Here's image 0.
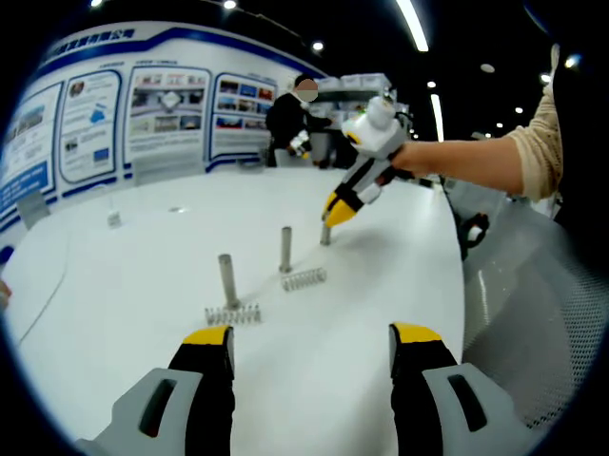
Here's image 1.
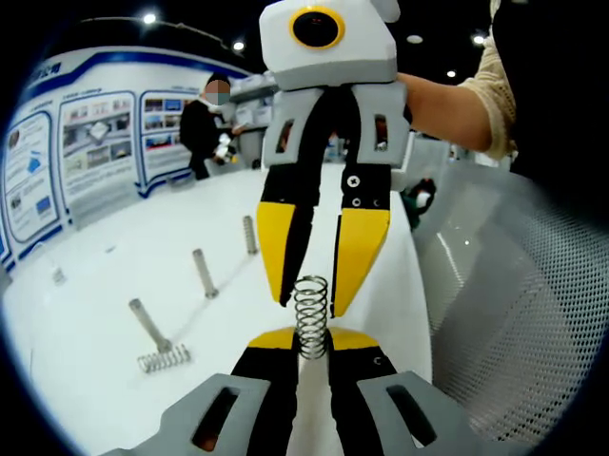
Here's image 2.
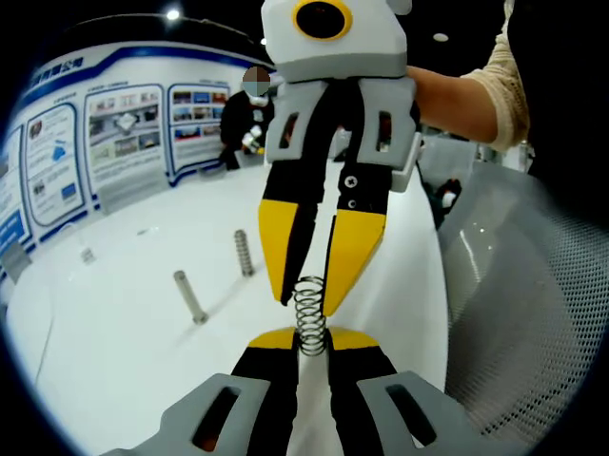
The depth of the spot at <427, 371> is 11.0 cm.
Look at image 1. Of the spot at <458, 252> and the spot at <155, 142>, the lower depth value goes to the spot at <458, 252>.
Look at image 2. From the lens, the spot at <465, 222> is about 26.5 cm away.
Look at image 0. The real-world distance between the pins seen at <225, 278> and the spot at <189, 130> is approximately 222.8 cm.
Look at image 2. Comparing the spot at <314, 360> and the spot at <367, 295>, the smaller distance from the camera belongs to the spot at <314, 360>.
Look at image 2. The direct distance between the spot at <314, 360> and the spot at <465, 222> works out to 31.5 cm.
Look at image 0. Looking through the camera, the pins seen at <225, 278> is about 16.6 cm away.
